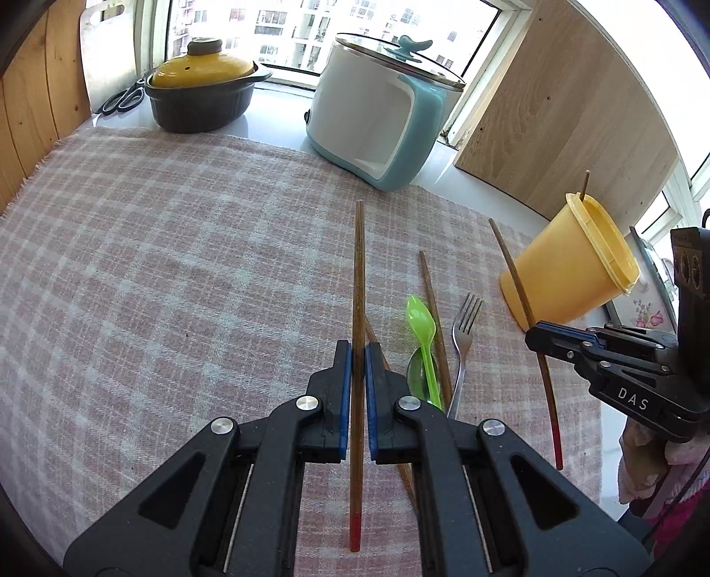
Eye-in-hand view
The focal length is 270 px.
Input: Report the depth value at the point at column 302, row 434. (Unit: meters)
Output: Approx. 0.069 meters
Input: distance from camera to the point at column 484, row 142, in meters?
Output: Approx. 0.383 meters
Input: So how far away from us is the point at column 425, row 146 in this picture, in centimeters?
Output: Approx. 23.0 centimeters
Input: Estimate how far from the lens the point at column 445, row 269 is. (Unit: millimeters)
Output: Approx. 279 millimeters
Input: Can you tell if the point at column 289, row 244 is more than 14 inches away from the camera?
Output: No
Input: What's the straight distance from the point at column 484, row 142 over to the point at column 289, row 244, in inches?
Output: Approx. 14.6 inches
